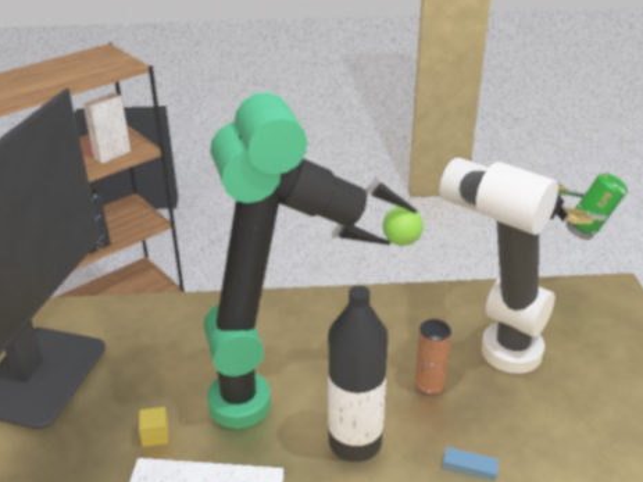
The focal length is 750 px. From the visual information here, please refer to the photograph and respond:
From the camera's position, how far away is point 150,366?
53.93 inches

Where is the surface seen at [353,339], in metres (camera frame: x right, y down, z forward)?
(0.045, 0.139, 1.059)

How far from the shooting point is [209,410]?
1272 millimetres

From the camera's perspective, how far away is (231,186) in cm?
99.8

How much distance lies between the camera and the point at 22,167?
1.201 m

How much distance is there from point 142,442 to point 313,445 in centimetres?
27.6

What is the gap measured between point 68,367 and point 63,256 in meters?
0.201

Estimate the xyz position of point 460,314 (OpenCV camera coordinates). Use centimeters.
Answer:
(27.3, 14.5, 148.0)

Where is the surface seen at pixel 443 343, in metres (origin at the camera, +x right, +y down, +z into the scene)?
(0.201, 0.169, 1.240)

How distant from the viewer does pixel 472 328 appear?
4.749 feet

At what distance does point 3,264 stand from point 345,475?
636 mm

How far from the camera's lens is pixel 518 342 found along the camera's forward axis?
4.375ft

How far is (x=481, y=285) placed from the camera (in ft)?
5.098

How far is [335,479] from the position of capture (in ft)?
3.835

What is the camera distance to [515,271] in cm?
119.7
